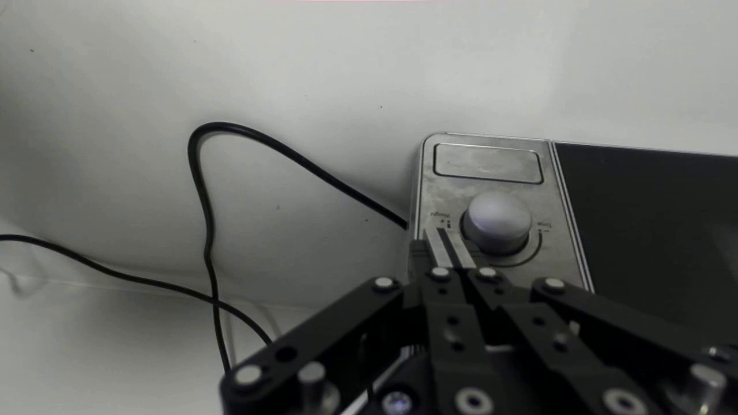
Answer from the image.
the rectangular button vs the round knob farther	The rectangular button
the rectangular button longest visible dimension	0.060 m
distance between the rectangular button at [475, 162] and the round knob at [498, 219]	0.053 m
